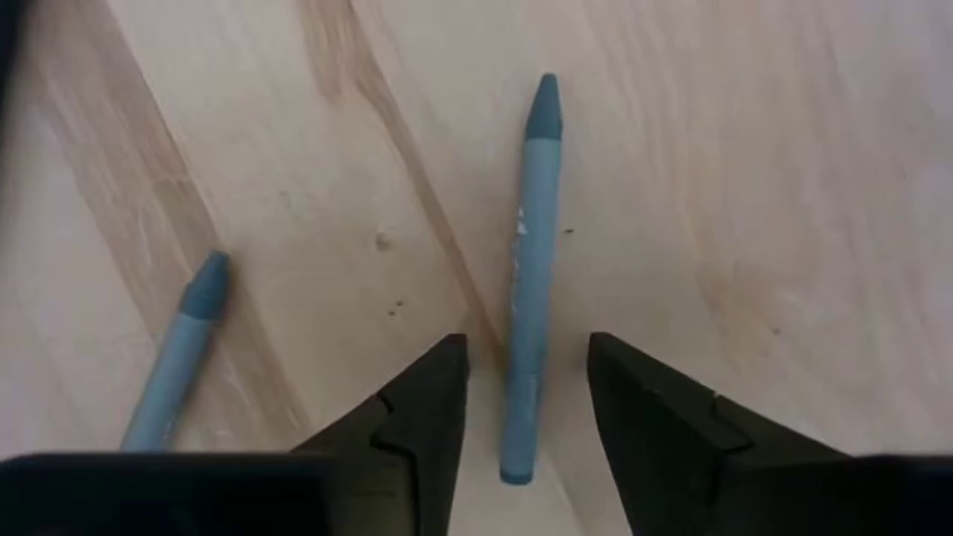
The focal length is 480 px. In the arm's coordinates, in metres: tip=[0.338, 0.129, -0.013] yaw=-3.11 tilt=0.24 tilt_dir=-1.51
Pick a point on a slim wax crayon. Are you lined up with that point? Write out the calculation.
Slim wax crayon: at (530, 283)
Spot straight below the gripper: (525, 352)
Offset right in the picture ≈ 0.001 m
Offset up in the picture ≈ 0.016 m
Picture right, in the arm's axes = (cos(yaw), sin(yaw)) = (cos(-3.11), sin(-3.11)) = (-1.000, -0.032)
Picture up, in the arm's axes = (-sin(yaw), cos(yaw)) = (0.032, -1.000)
Move = offset right × picture right + offset up × picture up = 0.001 × (-1.000, -0.032) + 0.016 × (0.032, -1.000) = (0.000, -0.016) m
Goal = tip + move = (0.338, 0.129) + (0.000, -0.016) = (0.338, 0.113) m
Length of the move = √(0.000² + (-0.016)²) = 0.016 m
Lined up (within 0.02 m)? 0.016 < 0.02, so yes
